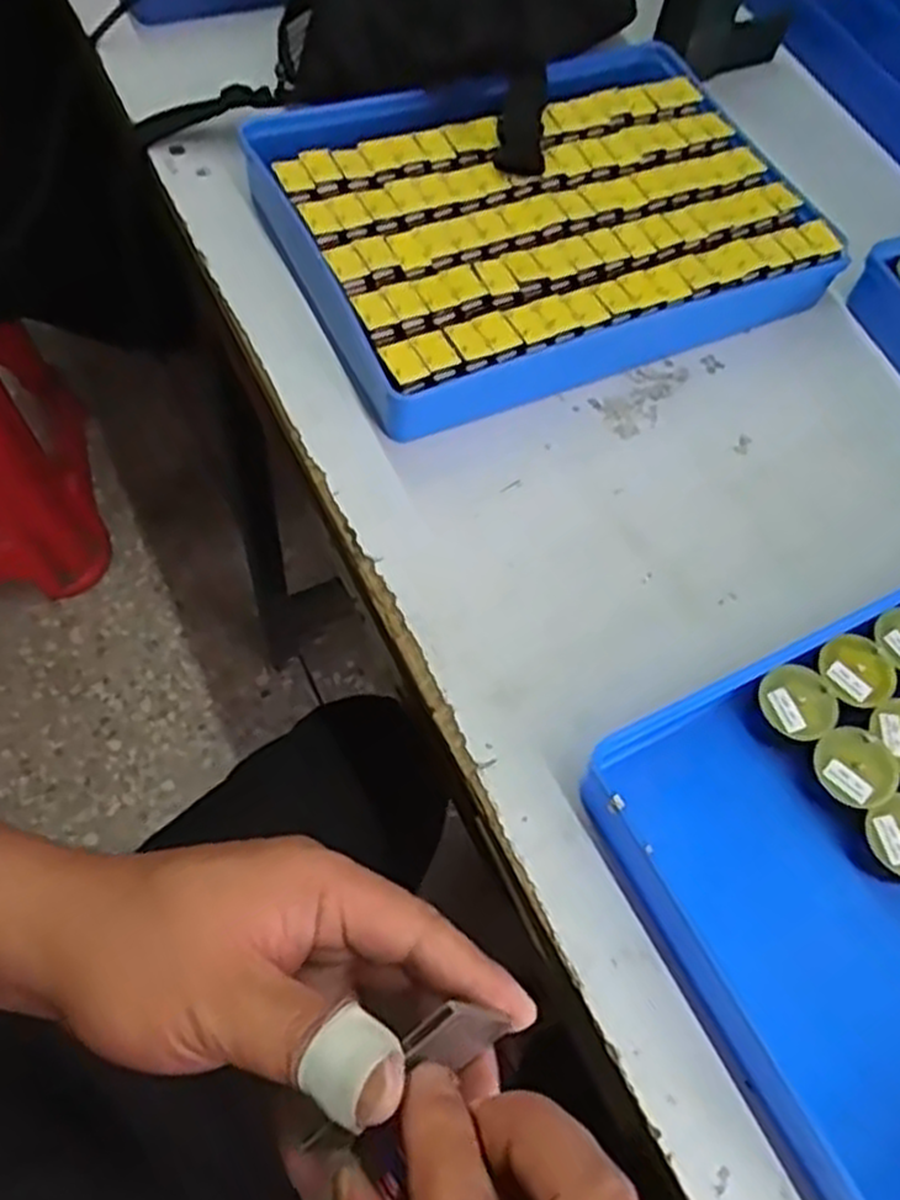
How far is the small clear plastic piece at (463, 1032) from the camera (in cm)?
26.5
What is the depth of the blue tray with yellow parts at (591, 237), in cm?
53.3
